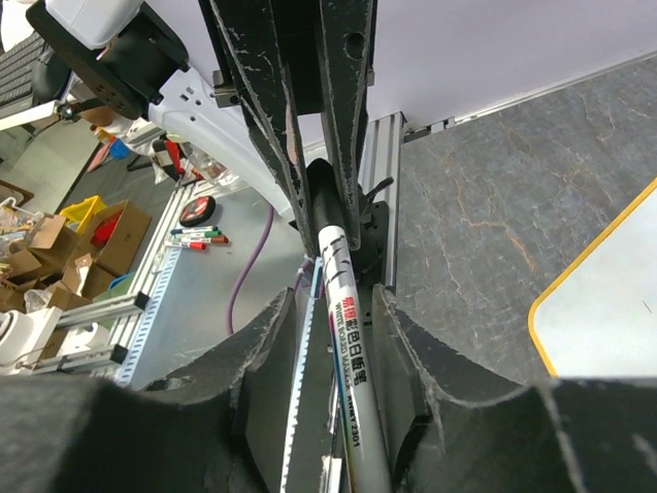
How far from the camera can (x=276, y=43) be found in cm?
16.1

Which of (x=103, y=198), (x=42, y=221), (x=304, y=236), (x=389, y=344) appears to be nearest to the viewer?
(x=389, y=344)

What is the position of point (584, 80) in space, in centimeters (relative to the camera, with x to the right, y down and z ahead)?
(35.3, -22.9, 60.4)

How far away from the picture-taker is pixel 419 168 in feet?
2.225

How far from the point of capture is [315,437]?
1.644ft

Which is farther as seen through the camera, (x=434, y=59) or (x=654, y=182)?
(x=434, y=59)

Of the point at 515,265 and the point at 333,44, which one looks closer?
the point at 333,44

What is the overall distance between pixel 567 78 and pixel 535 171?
0.754 feet

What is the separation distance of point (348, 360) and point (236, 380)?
5.8 cm

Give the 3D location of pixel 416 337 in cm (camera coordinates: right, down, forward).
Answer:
(2.0, 2.0, 9.9)

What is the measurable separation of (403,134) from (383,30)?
16.8 cm

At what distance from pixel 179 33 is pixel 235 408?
75.4 centimetres

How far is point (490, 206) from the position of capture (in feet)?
1.850

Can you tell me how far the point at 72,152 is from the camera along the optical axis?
4.678m

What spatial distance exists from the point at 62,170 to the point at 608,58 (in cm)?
497.9

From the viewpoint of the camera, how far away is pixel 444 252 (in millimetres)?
563

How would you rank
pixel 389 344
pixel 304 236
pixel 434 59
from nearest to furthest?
pixel 389 344
pixel 304 236
pixel 434 59

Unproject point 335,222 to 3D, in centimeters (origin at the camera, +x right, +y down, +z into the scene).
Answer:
(0.3, -0.9, 17.2)

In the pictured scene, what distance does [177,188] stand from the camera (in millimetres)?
1089

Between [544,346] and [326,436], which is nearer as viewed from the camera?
[544,346]

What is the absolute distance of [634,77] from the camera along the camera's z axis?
0.562 m

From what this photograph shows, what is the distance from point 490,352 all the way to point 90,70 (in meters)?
0.484

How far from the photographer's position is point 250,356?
8.8 cm
